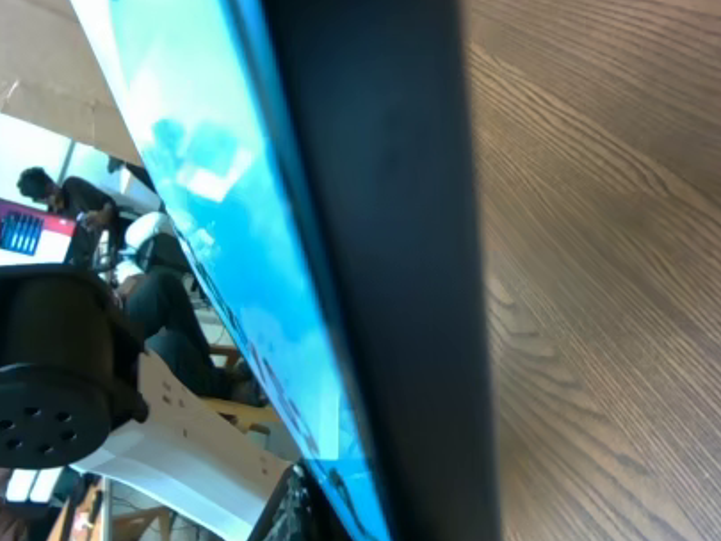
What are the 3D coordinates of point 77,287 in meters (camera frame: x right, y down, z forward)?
(-0.149, 0.009, 0.301)

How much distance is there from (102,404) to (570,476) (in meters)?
0.331

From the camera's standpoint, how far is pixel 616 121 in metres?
0.485

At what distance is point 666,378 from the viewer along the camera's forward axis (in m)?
0.389

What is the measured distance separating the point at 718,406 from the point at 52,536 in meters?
2.316

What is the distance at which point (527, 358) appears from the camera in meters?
0.489

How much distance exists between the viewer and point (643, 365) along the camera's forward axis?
0.404 m

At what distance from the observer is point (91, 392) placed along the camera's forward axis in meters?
0.259

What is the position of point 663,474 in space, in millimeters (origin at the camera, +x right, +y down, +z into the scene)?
(196, 132, 372)

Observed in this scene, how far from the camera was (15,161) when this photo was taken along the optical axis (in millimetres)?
3437

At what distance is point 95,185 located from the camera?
136.33 inches

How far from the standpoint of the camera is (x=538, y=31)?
1.968 ft

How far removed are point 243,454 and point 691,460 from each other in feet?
0.932

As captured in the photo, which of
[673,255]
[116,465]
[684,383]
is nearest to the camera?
[116,465]

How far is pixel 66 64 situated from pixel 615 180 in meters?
0.660

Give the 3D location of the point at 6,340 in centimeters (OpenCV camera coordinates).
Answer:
(-16.1, 3.2, 25.9)

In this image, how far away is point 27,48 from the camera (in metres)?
0.706

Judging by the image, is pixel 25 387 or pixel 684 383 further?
pixel 684 383

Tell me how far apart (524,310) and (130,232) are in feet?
10.258

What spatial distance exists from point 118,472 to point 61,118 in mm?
608

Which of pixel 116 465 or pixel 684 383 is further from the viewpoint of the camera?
pixel 684 383

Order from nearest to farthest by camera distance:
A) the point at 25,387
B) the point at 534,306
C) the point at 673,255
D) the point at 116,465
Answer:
the point at 25,387, the point at 116,465, the point at 673,255, the point at 534,306

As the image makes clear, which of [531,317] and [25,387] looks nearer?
[25,387]
